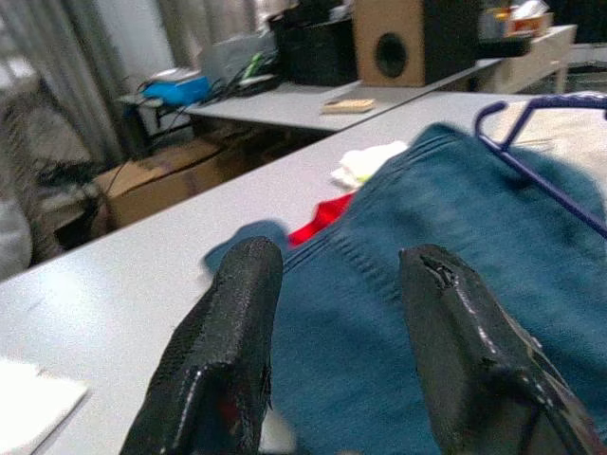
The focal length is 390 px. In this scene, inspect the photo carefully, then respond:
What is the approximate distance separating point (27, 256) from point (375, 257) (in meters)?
1.045

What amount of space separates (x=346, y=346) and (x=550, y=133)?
15.62 inches

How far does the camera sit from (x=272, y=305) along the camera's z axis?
8.7 centimetres

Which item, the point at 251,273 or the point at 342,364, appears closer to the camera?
the point at 251,273

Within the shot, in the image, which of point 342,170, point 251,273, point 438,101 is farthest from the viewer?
point 438,101

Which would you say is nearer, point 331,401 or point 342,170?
point 331,401

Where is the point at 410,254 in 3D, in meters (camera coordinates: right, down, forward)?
(0.025, 0.006, 0.094)

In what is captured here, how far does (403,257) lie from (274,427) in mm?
199

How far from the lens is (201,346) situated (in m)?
0.062

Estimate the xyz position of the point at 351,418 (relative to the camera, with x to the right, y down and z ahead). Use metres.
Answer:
(0.023, 0.100, 0.205)

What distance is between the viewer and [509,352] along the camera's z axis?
0.199ft

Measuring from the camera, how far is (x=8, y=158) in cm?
99.3

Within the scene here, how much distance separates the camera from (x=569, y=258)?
0.692 feet

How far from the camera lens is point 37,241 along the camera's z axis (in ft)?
3.427

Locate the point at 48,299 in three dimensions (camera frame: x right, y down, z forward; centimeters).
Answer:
(-29.3, 7.7, 43.5)

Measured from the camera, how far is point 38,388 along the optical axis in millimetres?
309

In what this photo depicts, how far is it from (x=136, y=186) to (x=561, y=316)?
48.37 inches

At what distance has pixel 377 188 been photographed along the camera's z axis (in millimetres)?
281

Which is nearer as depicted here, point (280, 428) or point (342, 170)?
point (280, 428)

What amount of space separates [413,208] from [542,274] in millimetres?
82

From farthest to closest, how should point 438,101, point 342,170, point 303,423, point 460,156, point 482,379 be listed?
point 438,101, point 342,170, point 460,156, point 303,423, point 482,379

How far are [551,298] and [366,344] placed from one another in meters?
0.097

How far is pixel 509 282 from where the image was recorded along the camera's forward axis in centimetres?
19.4
